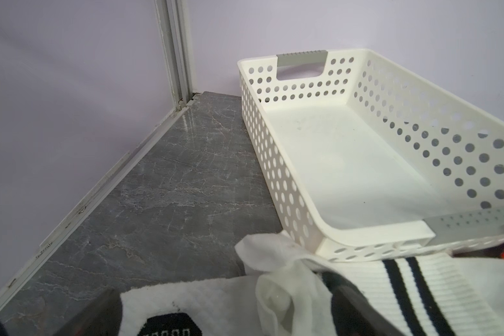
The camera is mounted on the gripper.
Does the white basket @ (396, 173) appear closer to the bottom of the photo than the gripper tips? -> No.
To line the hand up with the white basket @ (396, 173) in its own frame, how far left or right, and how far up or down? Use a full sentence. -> To line the gripper up with the white basket @ (396, 173) in its own frame, it should move 0.216 meters to the right and 0.028 meters down.
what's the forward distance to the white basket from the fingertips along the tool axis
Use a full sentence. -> The forward offset of the white basket from the gripper's fingertips along the tool axis is 0.179 meters.
